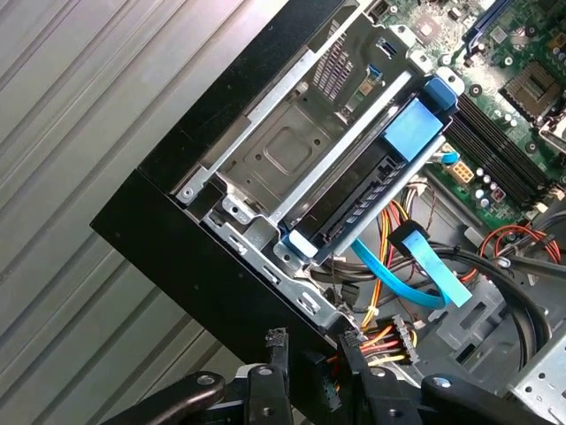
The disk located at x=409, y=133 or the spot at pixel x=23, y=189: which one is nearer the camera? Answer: Going with the disk located at x=409, y=133.
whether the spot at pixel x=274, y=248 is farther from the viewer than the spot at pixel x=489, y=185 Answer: No.
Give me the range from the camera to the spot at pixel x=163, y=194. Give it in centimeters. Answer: Estimated at 16.1 cm.
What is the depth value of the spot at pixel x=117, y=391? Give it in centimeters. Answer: It's about 34.0 cm away.
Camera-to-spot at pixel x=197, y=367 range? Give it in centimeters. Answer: 34.3 cm from the camera.
